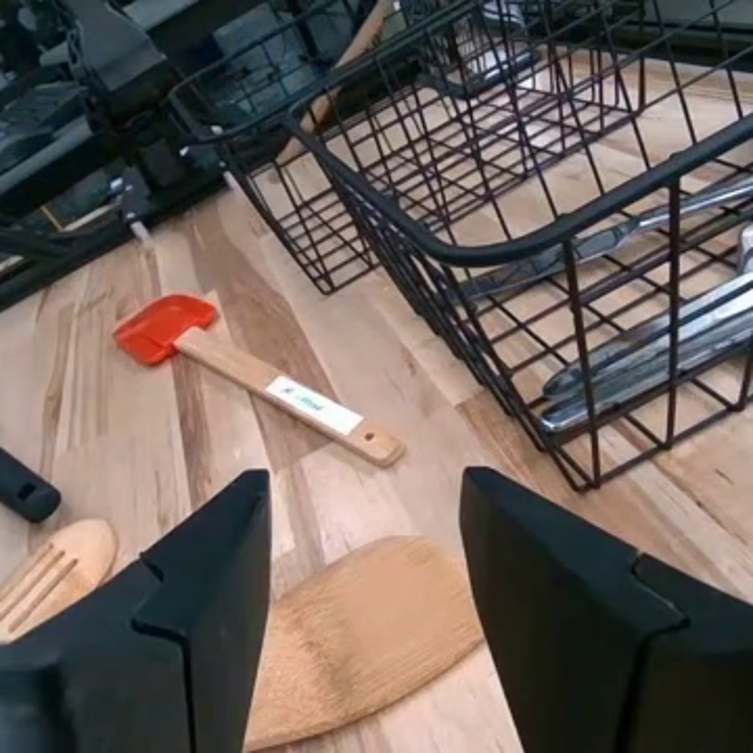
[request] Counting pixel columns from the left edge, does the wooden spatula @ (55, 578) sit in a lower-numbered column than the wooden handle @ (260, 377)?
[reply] yes
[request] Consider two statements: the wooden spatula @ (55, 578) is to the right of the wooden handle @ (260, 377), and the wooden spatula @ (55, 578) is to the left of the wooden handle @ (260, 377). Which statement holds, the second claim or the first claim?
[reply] the second claim
